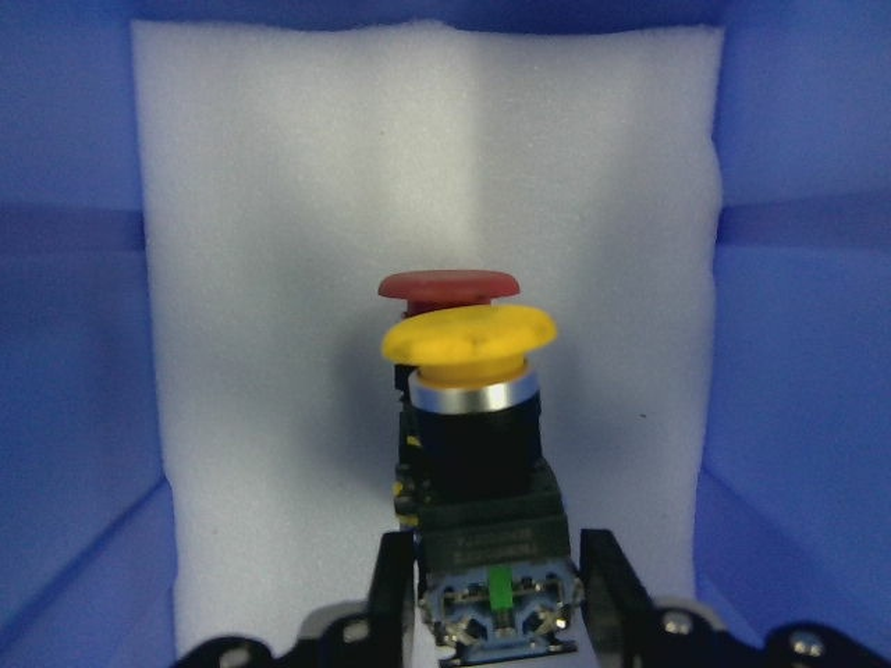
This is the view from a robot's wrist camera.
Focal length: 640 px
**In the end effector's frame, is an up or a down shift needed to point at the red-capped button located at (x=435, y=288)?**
up

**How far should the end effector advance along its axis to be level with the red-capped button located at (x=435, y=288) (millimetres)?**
about 17 millimetres

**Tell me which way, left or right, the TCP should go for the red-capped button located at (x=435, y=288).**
left

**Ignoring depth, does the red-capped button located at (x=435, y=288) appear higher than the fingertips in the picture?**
yes

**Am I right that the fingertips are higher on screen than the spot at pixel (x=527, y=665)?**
yes

